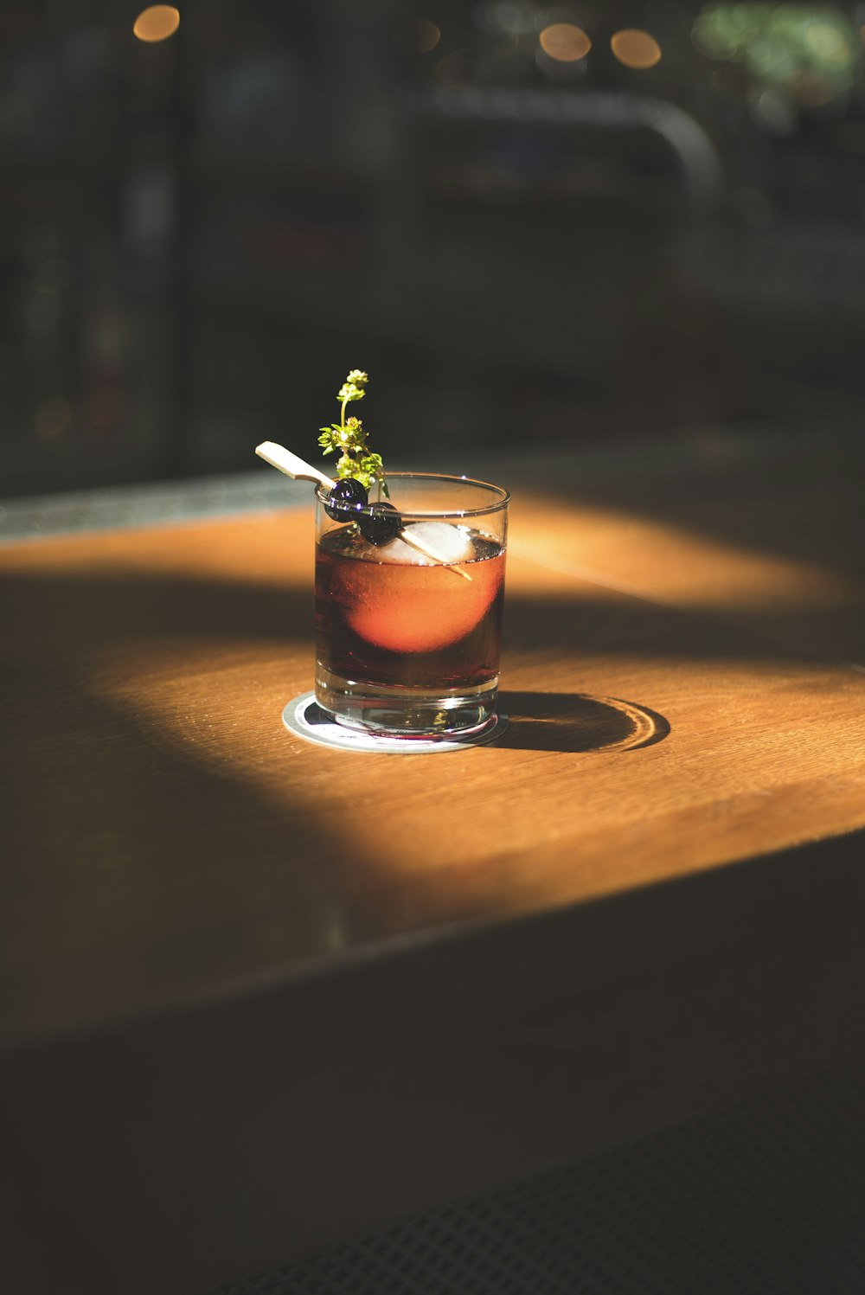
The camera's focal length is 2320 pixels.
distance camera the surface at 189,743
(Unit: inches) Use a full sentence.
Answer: The range from the camera to the surface at 189,743 is 38.3 inches.
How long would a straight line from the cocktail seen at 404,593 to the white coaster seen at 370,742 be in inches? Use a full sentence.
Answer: The cocktail seen at 404,593 and the white coaster seen at 370,742 are 2.6 inches apart.
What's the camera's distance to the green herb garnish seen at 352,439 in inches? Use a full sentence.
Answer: From the lens, the green herb garnish seen at 352,439 is about 38.6 inches away.
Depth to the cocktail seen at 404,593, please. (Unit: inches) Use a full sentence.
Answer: The photo places the cocktail seen at 404,593 at a depth of 38.2 inches.
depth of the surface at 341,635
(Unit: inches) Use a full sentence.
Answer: The camera's distance to the surface at 341,635 comes out to 38.7 inches.
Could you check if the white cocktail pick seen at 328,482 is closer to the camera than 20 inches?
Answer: no
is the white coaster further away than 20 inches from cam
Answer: yes
